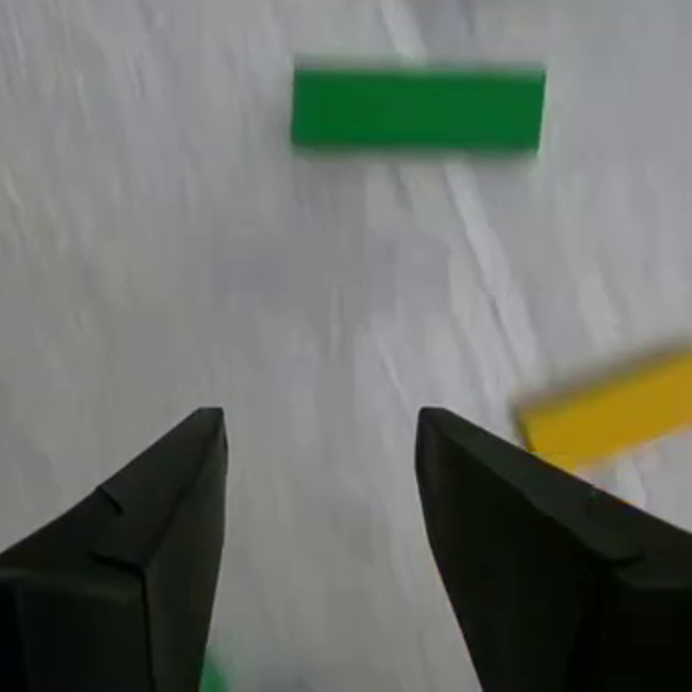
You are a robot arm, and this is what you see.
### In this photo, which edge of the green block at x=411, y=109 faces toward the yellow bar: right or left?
Right.

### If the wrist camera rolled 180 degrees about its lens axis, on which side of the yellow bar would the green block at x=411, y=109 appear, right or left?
Right.

